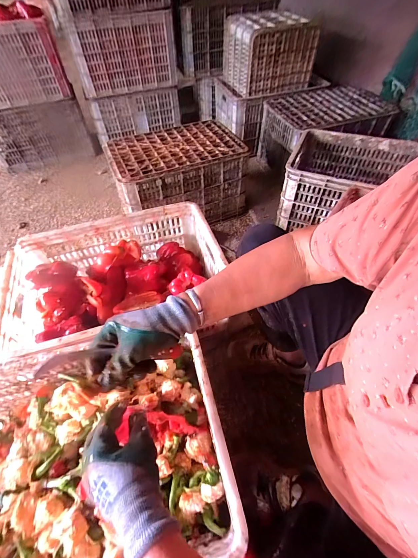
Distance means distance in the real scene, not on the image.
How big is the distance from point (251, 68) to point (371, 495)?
1.598 metres

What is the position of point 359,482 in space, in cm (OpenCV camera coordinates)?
(16.8, 22.8, 28.1)

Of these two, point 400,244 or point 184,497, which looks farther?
point 184,497

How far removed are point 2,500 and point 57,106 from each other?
5.515ft

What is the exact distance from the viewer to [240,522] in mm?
335

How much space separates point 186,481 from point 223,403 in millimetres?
291

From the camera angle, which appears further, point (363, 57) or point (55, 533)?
point (363, 57)

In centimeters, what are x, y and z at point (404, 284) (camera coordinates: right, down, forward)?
(17.9, 0.5, 23.3)

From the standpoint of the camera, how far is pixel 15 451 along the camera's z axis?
489 millimetres

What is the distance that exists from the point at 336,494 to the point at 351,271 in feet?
0.948

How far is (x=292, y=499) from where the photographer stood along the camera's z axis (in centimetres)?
48.0

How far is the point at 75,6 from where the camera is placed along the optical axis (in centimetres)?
108.1

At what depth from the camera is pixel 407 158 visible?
3.136 ft

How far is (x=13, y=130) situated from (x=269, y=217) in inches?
57.77

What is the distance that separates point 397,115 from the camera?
3.671 ft

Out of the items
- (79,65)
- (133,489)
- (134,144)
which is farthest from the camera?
(79,65)

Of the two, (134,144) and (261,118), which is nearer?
(134,144)

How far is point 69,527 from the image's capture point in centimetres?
36.0

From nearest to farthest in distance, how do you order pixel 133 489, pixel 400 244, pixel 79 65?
pixel 400 244
pixel 133 489
pixel 79 65

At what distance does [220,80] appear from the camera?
59.98 inches

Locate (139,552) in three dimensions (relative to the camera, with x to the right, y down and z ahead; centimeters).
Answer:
(-6.2, 24.5, 22.3)

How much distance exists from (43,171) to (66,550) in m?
1.732

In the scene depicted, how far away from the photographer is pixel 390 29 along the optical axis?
1239 mm
